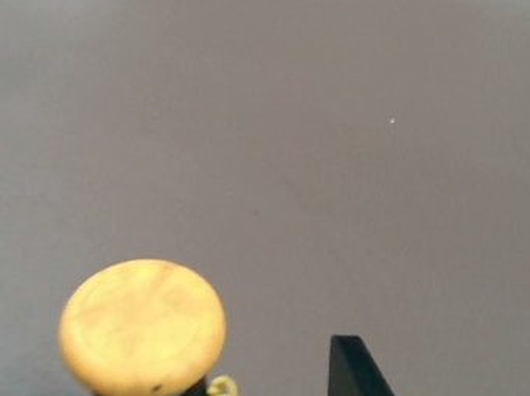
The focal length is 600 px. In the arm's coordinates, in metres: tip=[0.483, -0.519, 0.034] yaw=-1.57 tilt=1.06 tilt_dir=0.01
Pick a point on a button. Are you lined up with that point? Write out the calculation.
Button: pixel (145, 361)
Spot straight below the gripper: (153, 369)
Gap right in the image ≈ 0.002 m
Gap up in the image ≈ -0.021 m
Image right, in the arm's axes = (cos(yaw), sin(yaw)) = (cos(-1.57), sin(-1.57)) = (0.001, -1.000)
Image up, in the arm's axes = (-sin(yaw), cos(yaw)) = (1.000, 0.001)
Move = gap right · image right + gap up · image up = 0.002 · (0.001, -1.000) + (-0.021) · (1.000, 0.001) = (-0.021, -0.002) m
New position = tip + move = (0.483, -0.519) + (-0.021, -0.002) = (0.462, -0.521) m
Length of the move = √((-0.021)² + (-0.002)²) = 0.021 m
Lined up (within 0.02 m)? 0.021 ≥ 0.02, so no
